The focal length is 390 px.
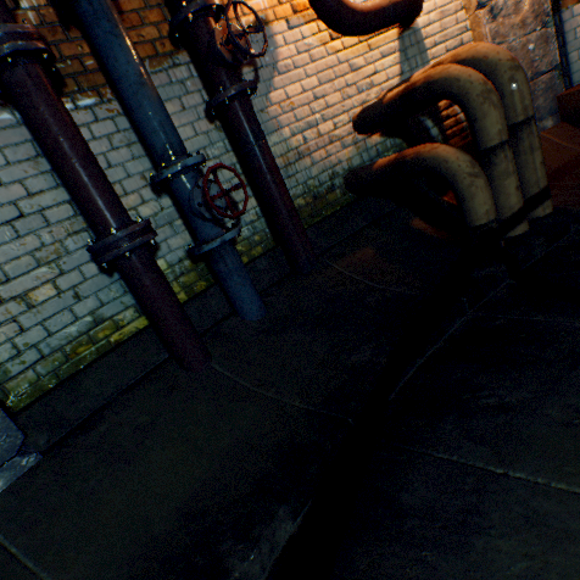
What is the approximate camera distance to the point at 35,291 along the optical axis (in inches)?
88.1

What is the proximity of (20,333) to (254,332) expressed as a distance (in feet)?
4.52

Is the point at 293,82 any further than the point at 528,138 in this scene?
Yes

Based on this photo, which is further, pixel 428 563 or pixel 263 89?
pixel 263 89

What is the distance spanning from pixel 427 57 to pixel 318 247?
212cm

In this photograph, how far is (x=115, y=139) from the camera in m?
2.64

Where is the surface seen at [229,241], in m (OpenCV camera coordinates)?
(-0.41, -0.32, 2.70)

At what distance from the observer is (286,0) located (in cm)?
334

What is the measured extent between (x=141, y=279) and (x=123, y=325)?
0.48 meters

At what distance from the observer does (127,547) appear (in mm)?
1526

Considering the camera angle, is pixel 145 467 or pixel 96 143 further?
pixel 96 143

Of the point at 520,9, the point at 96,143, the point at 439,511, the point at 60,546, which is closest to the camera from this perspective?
the point at 439,511

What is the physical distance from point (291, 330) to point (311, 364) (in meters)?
0.42

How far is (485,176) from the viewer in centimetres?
283

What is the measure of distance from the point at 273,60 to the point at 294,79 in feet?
0.72

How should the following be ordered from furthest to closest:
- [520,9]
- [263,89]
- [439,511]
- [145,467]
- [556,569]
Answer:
[520,9] → [263,89] → [145,467] → [439,511] → [556,569]

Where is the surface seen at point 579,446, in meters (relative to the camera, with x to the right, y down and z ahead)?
(0.99, 0.54, 1.30)

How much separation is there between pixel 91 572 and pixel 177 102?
2.84 meters

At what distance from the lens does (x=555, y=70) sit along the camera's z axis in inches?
165

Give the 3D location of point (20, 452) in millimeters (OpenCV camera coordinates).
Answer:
(-1379, 834, 1913)

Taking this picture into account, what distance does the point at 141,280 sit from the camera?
7.45 ft

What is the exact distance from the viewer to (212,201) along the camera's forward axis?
2.39m

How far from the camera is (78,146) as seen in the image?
2.11 m
